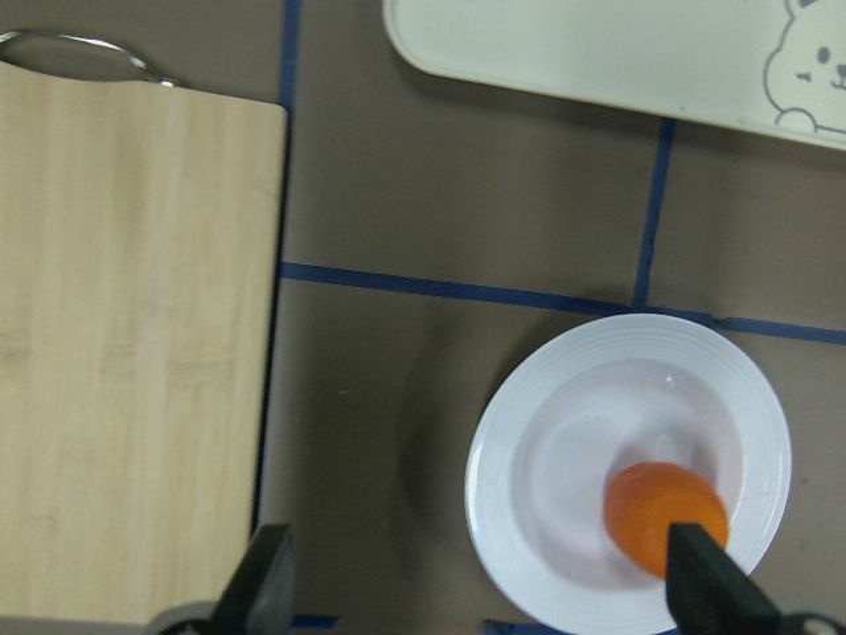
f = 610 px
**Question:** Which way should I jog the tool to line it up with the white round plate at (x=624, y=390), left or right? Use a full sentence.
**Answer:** To center on the white round plate, the arm must translate right.

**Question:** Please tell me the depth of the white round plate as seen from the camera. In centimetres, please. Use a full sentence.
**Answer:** The white round plate sits 43.5 centimeters from the camera.

